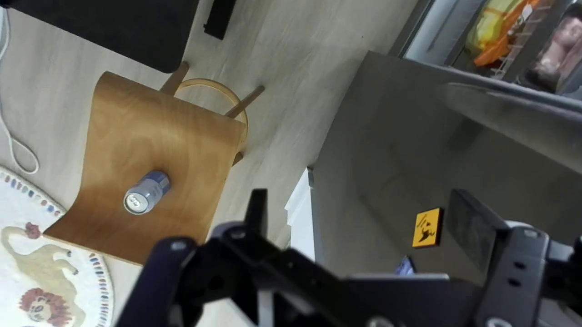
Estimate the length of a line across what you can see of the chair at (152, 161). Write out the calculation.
Real size: about 35.3 cm
Edges: (87, 138), (224, 186)
Size in pixels = sqrt((224 - 87)^2 + (186 - 138)^2) = 145 px
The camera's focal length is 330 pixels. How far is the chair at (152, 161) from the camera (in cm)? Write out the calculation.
Depth = focal length * real size / size in pixels = 330 * 35.3 / 145 = 80.3 cm
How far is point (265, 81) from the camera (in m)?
1.426
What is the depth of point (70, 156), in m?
1.426
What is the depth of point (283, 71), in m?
1.408
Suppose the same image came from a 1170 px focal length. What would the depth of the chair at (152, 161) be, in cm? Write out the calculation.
Depth = focal length * real size / size in pixels = 1170 * 35.3 / 145 = 284.8 cm
